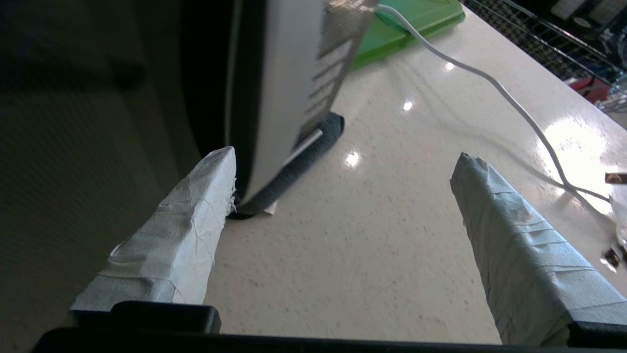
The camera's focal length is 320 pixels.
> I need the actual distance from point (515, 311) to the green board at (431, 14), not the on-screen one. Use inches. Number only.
21.6
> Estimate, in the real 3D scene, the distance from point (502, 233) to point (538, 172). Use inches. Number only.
17.4
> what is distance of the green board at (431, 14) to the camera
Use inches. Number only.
20.3
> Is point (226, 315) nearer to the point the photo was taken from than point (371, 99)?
yes
